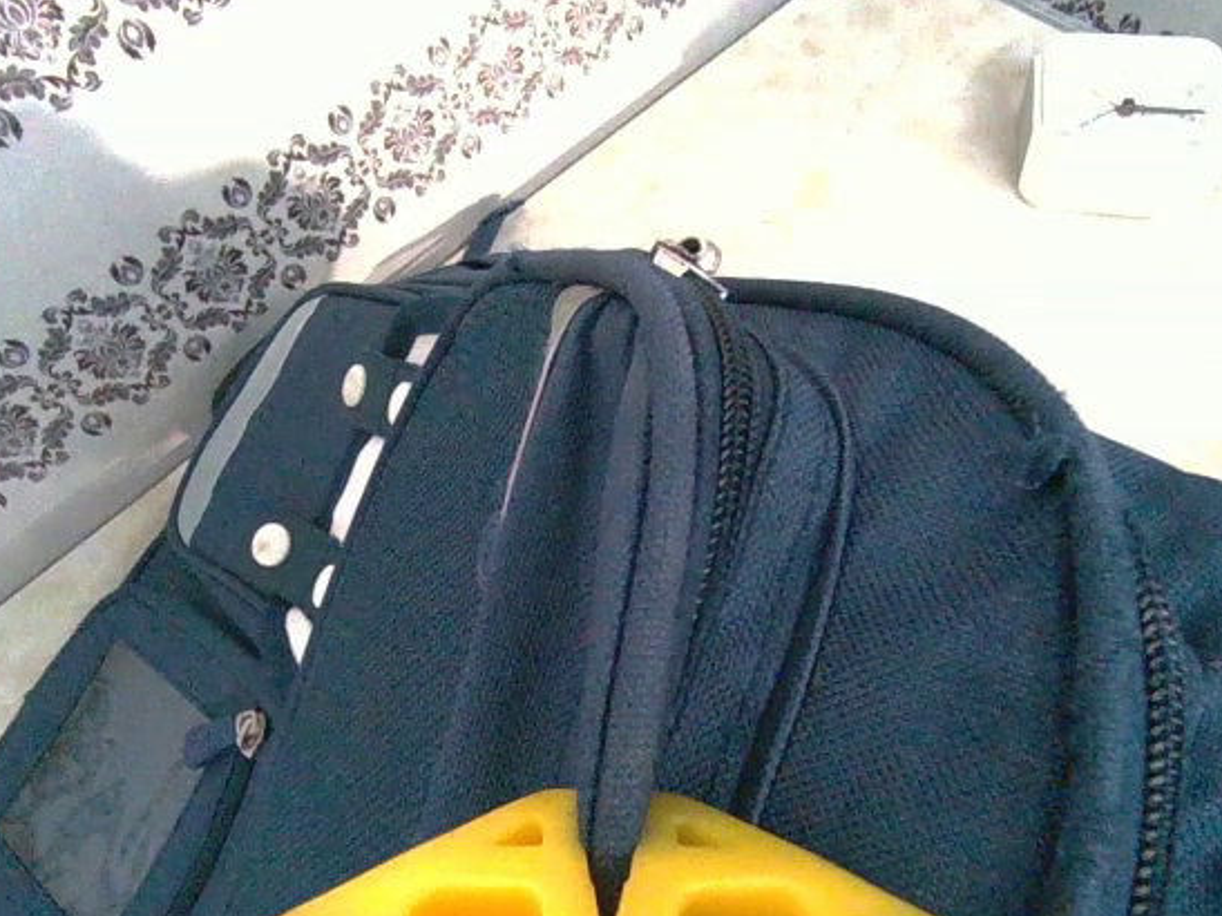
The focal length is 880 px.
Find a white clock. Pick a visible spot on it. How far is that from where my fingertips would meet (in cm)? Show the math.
Where the fingertips would meet: at (607, 839), depth ~ 9.4 cm
White clock: at (1122, 121), depth ~ 43.5 cm
Forward = object depth - fingertip depth = 43.5 - 9.4 = 34.1 cm
Right of the fingertips ~ 26.1 cm
Down from the fingertips ~ -23.3 cm
Straight-line distance = sqrt(forward**2 + right**2 + down**2) = sqrt(34.1**2 + 26.1**2 + (-23.3)**2) = 48.9 cm
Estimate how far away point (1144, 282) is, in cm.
43.1
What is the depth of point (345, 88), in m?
0.400
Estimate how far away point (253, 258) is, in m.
0.424
